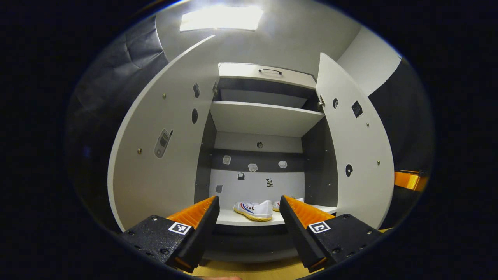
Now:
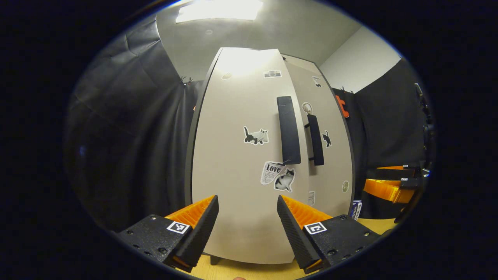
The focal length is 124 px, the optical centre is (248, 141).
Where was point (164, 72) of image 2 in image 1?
hidden
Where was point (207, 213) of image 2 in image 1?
on the gripper
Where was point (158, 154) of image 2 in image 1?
hidden
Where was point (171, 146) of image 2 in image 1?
hidden
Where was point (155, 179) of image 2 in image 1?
hidden
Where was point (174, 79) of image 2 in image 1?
hidden
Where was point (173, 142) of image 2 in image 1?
hidden
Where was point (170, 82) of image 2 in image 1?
hidden
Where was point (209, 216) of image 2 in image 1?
on the gripper
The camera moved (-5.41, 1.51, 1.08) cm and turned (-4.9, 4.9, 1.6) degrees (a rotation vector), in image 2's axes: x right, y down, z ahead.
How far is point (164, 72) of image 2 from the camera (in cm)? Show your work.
Match in image 1: hidden, so can't triangulate
Depth ≈ 71.6 cm
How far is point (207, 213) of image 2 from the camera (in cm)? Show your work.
Match in image 1: it moves with the camera, so can't triangulate
Depth ≈ 9.9 cm
